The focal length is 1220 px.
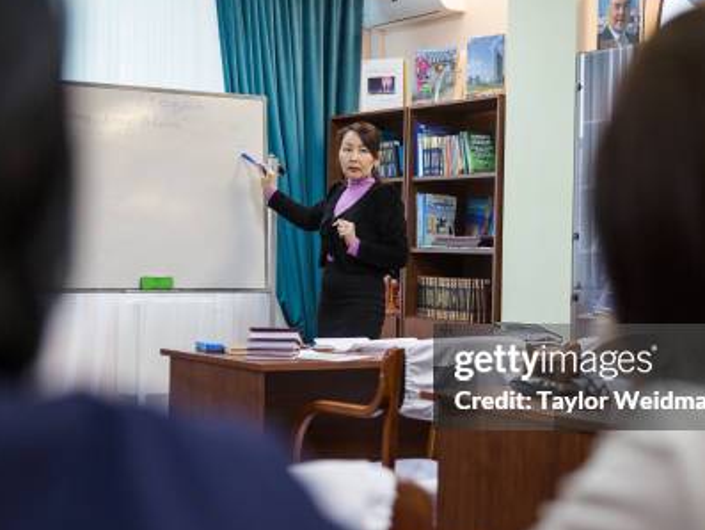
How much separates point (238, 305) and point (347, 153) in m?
1.52

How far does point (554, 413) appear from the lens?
2937 millimetres

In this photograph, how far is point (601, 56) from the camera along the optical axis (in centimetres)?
581

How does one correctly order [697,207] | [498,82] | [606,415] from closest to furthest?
1. [697,207]
2. [606,415]
3. [498,82]

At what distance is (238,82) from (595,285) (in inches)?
110

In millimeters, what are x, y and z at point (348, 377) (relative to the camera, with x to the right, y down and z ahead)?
(-14, 439, 4746)

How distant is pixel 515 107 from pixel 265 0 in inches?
84.4

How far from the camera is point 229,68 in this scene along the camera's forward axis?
294 inches

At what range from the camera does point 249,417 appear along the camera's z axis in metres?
4.60

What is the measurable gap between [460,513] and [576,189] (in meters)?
3.06

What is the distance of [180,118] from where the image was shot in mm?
6365

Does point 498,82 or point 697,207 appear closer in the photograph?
point 697,207

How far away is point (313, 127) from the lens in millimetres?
7792

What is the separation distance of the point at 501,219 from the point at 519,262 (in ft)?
1.56

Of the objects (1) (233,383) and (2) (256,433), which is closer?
(2) (256,433)

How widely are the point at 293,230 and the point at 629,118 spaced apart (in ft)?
22.7

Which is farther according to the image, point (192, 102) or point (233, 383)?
point (192, 102)

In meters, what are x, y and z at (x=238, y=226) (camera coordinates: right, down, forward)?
(-0.61, -0.20, 6.49)

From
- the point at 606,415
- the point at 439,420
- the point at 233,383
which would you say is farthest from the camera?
the point at 233,383

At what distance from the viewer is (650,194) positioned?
0.84 m

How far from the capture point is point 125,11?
7209 mm

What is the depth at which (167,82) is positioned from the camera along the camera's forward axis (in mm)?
7329

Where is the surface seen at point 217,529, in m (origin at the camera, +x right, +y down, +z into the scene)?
(-0.06, 0.12, 0.56)
